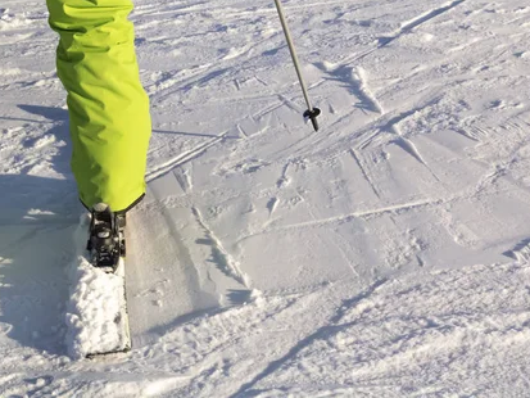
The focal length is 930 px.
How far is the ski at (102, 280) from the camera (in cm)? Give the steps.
Opposite edges: (96, 205), (104, 355)
Physical size ≈ 38.3 cm
Apparent size = √((104 - 96)² + (355 - 205)²) = 150 px
Depth = focal length × physical size / apparent size = 930 × 38.3 / 150 = 237.5 cm
